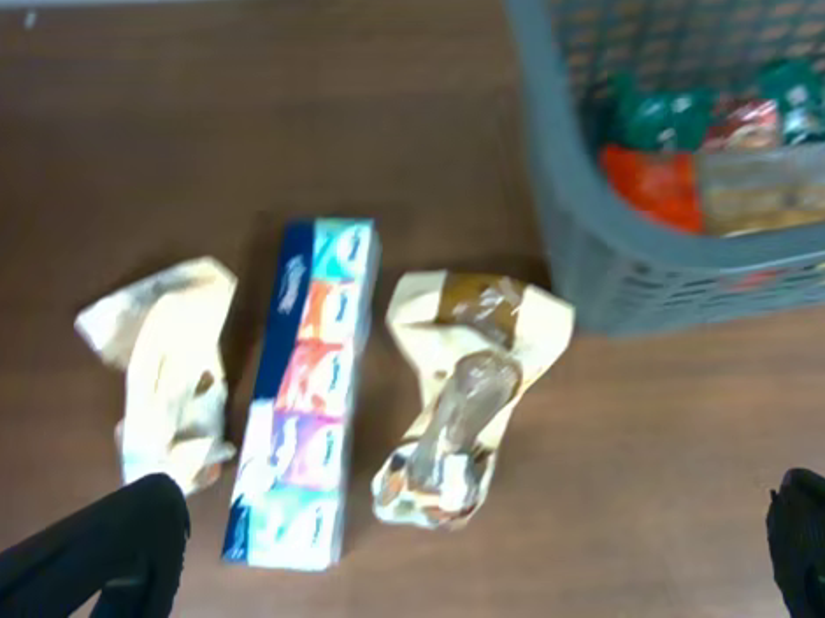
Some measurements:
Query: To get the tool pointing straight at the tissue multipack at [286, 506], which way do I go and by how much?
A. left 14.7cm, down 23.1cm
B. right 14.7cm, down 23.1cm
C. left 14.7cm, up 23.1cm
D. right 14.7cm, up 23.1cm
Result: A
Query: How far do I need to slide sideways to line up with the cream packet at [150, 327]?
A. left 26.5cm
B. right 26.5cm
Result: A
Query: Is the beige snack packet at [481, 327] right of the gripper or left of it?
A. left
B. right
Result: A
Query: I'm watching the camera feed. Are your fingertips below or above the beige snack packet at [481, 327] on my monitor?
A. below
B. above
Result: A
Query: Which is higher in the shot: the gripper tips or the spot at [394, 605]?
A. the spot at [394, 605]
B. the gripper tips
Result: B
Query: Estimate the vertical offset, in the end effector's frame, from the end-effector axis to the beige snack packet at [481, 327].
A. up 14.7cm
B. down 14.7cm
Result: B
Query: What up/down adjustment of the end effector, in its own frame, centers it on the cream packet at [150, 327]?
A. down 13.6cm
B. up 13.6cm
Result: A
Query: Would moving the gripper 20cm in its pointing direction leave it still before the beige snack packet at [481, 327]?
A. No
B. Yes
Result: B
